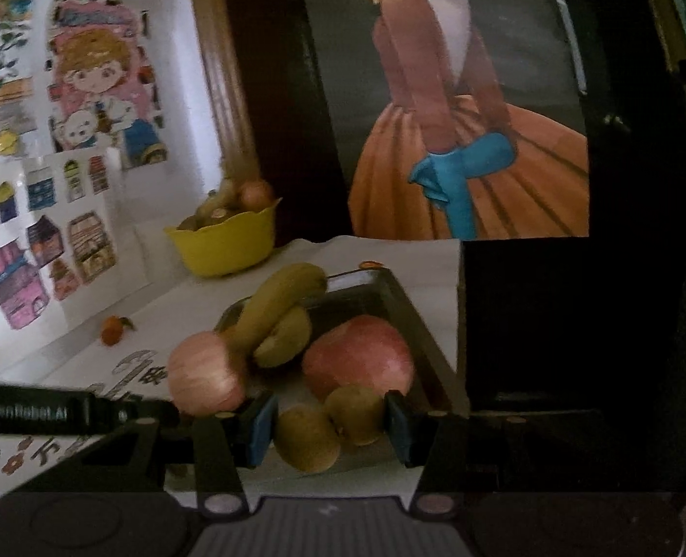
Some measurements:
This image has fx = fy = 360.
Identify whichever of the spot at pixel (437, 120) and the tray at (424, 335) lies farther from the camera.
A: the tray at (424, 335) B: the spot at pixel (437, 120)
B
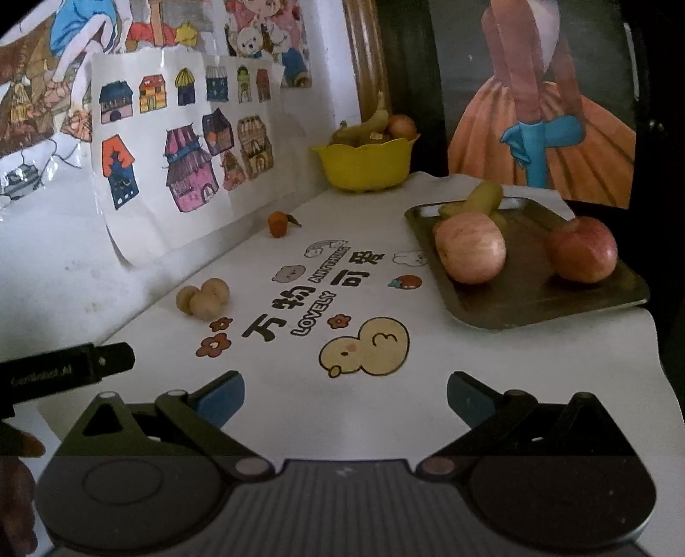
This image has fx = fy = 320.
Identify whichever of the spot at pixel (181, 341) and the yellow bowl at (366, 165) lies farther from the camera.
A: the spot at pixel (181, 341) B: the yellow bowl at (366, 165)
B
